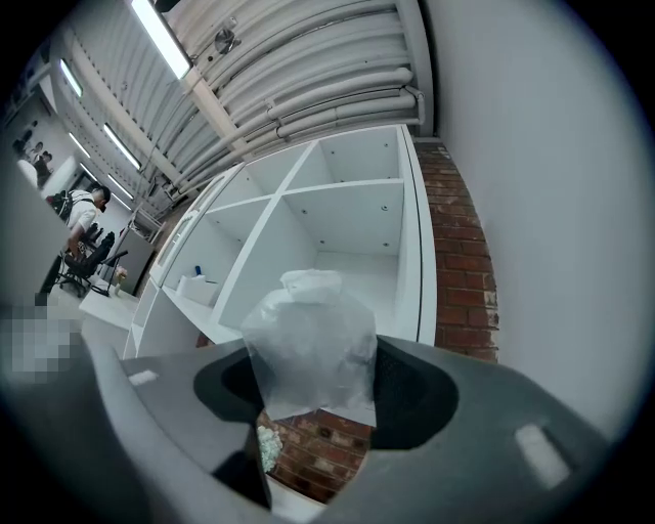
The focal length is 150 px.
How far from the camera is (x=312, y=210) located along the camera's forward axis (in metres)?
0.345

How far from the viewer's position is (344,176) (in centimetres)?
55.0

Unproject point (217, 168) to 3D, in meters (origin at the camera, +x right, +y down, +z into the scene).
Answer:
(-1.244, -1.060, 1.412)

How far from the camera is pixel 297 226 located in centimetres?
39.0

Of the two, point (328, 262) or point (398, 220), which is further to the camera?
point (328, 262)

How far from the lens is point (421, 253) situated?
0.537 ft

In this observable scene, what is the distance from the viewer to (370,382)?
70 mm

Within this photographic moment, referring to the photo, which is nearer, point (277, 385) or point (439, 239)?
point (277, 385)

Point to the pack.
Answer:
[312, 347]

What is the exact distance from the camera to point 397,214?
0.931 feet

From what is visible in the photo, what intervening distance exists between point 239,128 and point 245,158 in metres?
0.343

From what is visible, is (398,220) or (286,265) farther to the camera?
(286,265)

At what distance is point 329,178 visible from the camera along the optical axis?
1.751 ft

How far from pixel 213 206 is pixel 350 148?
22.13 inches

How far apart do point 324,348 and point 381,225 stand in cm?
31.0

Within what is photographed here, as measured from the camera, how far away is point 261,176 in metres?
0.658

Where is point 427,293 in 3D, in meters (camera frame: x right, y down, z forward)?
(0.104, 0.034, 0.140)

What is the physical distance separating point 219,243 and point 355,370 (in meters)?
0.684
